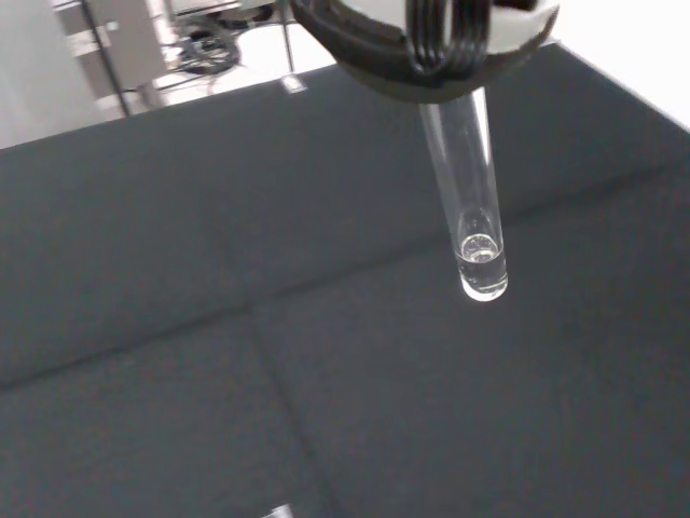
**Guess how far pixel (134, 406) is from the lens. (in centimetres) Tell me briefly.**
Depth: 48.3 centimetres.

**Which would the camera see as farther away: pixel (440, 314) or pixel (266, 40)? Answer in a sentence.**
Pixel (266, 40) is deeper.

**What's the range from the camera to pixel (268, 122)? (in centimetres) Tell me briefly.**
74.3 centimetres from the camera.

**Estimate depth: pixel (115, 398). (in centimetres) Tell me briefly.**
48.8 centimetres.

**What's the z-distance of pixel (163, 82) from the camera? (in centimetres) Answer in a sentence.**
I'd estimate 221.4 centimetres.

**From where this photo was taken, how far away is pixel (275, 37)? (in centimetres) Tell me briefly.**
Maybe 242.6 centimetres.

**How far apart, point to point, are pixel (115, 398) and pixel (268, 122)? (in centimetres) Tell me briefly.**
Estimated: 37.1 centimetres.

